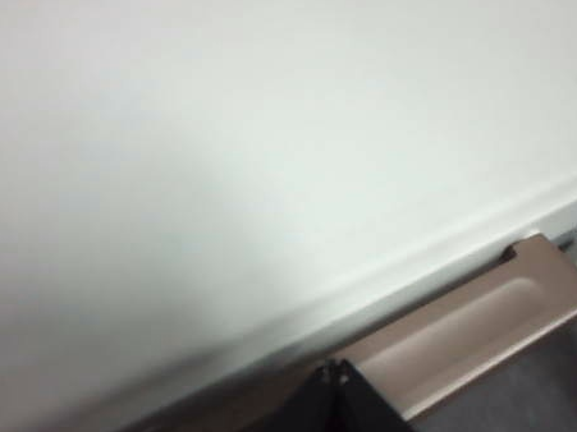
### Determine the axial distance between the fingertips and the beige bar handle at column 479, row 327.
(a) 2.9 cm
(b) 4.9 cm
(a)

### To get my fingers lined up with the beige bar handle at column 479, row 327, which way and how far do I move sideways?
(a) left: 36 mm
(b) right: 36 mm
(b)

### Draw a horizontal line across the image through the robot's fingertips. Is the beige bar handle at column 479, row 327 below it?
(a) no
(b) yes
(a)

